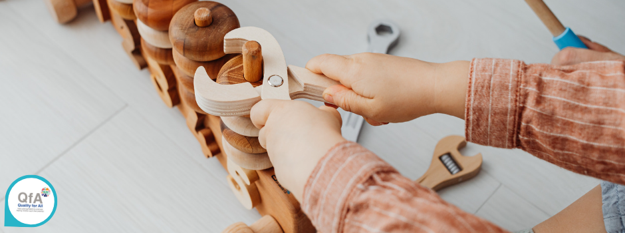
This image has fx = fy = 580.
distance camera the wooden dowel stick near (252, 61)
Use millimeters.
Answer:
Looks like 419 mm.
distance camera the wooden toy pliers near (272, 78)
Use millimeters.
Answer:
Looks like 431 mm.
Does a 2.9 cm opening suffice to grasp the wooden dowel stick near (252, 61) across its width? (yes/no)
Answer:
yes
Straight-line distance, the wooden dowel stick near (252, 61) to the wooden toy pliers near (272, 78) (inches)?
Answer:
Approximately 0.8 in.
